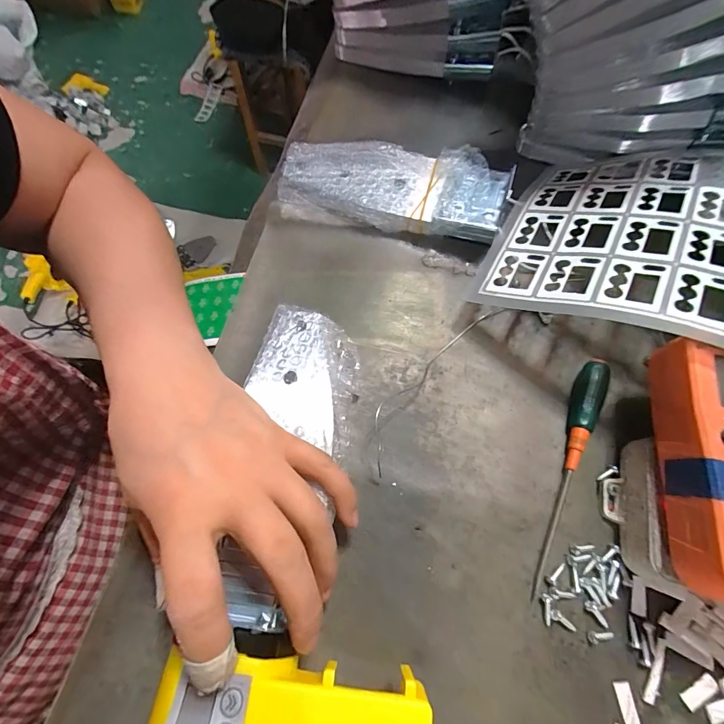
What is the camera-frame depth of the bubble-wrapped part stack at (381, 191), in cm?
29.0
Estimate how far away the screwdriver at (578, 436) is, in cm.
22.3
